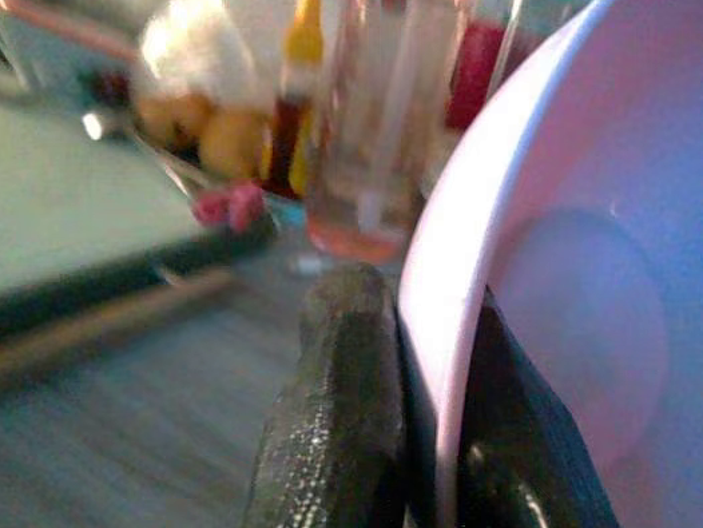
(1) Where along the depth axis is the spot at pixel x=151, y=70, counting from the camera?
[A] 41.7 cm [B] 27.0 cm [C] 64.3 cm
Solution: A
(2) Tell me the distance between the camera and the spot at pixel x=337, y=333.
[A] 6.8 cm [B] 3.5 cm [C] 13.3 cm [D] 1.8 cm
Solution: A
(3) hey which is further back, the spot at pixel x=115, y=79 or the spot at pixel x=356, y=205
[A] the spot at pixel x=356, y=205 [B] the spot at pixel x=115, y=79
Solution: B
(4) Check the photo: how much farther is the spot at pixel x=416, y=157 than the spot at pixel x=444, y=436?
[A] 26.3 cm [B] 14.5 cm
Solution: A
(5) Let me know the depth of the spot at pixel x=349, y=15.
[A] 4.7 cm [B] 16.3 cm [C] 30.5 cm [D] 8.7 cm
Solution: C
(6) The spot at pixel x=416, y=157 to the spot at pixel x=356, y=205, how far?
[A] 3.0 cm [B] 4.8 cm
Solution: B
